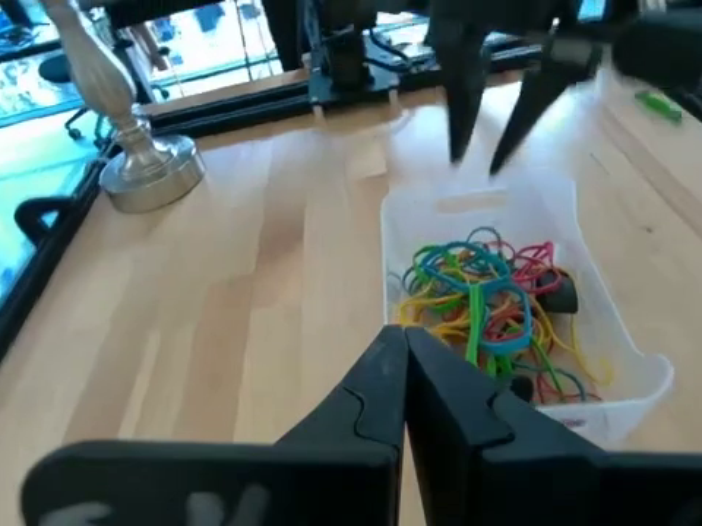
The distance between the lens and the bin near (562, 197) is 45 cm.
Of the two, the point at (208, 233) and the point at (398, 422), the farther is the point at (208, 233).
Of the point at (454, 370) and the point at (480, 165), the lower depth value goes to the point at (454, 370).
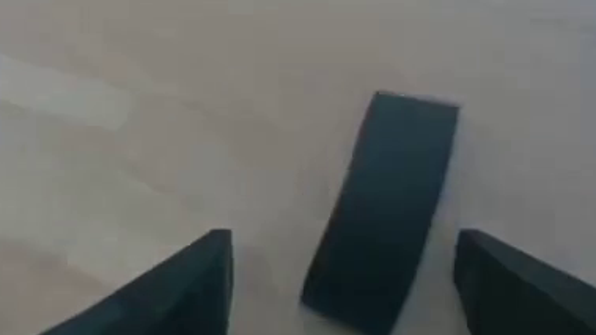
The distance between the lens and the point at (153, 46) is 13 cm.
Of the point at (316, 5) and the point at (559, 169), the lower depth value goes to the point at (559, 169).
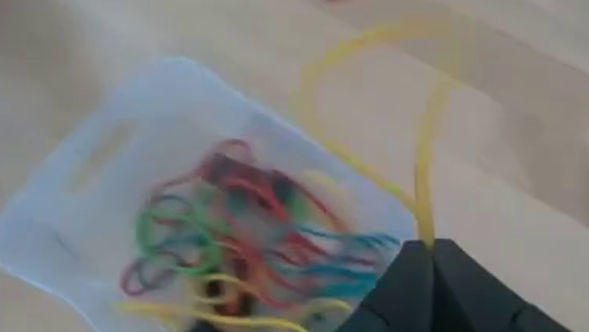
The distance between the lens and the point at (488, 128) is 31 cm.
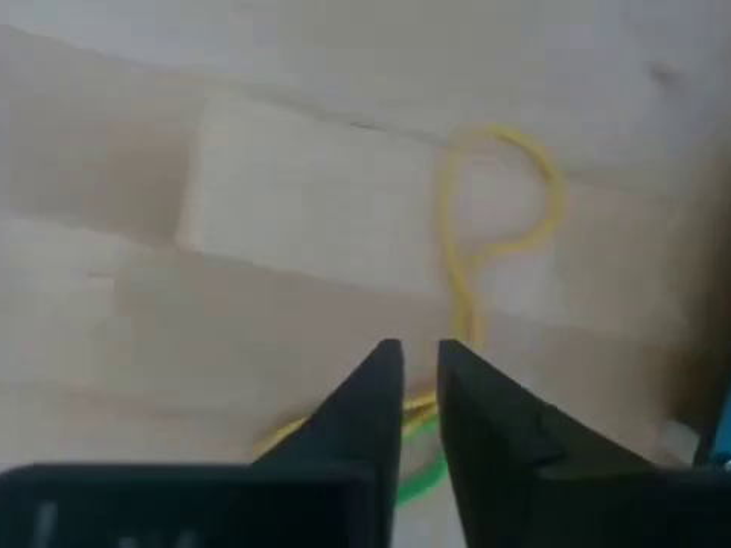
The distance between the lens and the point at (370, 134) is 14 cm.
